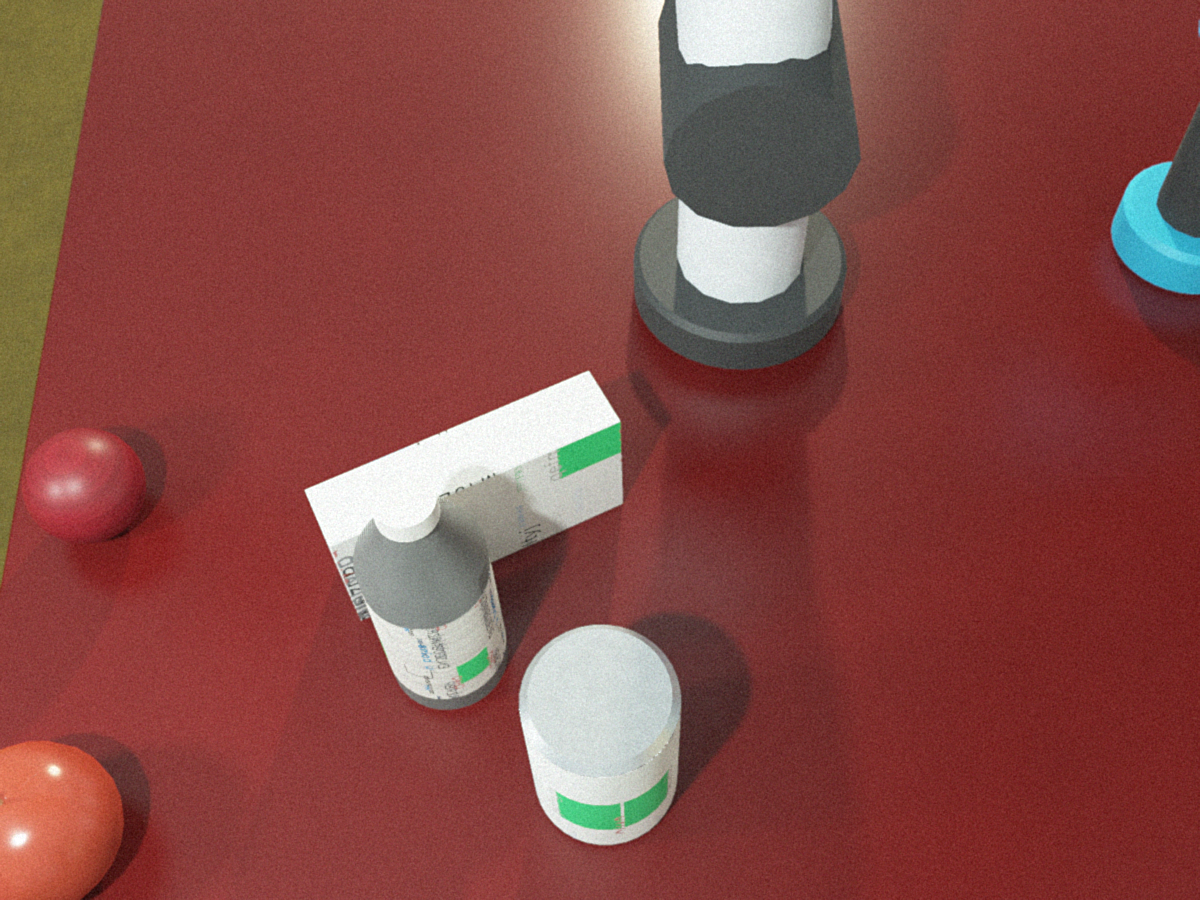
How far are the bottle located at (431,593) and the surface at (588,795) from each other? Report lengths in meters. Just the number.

0.118

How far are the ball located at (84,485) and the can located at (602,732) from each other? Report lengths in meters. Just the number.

0.336

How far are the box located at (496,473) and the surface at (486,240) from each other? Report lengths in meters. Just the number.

0.260

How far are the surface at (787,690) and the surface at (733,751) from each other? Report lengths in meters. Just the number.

0.046

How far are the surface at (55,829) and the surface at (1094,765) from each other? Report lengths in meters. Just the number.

0.517

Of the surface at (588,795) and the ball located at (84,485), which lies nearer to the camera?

surface at (588,795)

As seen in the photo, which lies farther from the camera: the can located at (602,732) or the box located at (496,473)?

box

